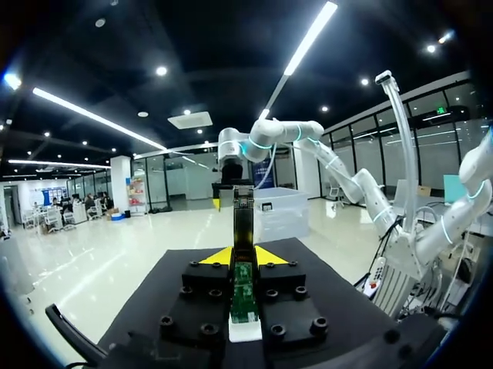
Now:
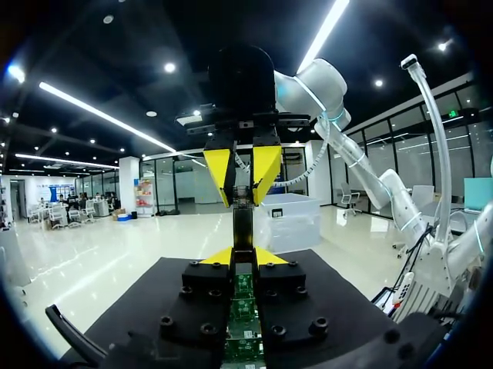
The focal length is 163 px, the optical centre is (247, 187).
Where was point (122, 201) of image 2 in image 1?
[115, 200]
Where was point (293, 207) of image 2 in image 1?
[282, 201]
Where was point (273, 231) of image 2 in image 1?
[263, 224]
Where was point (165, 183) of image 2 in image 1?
[156, 180]
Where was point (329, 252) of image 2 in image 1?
[317, 243]
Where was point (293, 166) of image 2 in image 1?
[281, 160]
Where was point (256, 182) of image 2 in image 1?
moved
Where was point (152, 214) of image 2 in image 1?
[145, 212]
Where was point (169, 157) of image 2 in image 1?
[160, 154]
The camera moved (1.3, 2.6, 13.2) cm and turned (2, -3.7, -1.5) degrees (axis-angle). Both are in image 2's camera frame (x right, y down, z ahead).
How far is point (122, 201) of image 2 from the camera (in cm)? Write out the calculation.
Same point in image 1: (115, 200)
Lens distortion: too large to triangulate
Depth ≈ 470.2 cm
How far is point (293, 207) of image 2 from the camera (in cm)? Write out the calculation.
Same point in image 1: (282, 201)
Lens distortion: small
Without the rotation = (282, 201) rotated by (-2, 3.7, 1.5) degrees = (293, 208)
Parallax in y = 208 − 207 = 1 px, too small to triangulate
Depth ≈ 231.4 cm
